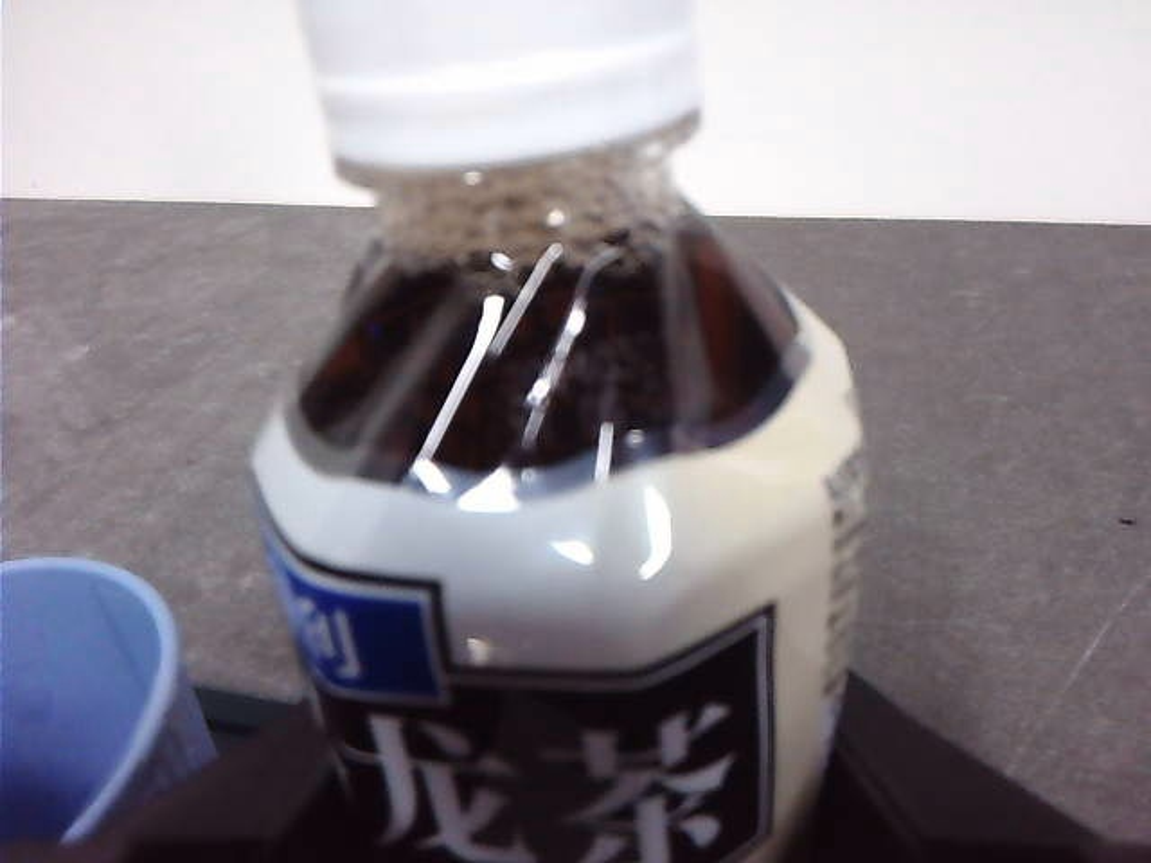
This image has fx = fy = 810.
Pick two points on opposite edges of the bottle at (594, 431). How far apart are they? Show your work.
Real span ≈ 6.0 cm
Edge pixels: (263, 431), (858, 431)
Span in pixels = 858 - 263 = 595 px
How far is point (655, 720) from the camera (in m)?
0.065
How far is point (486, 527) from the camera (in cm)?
6.1
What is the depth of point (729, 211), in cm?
56.4
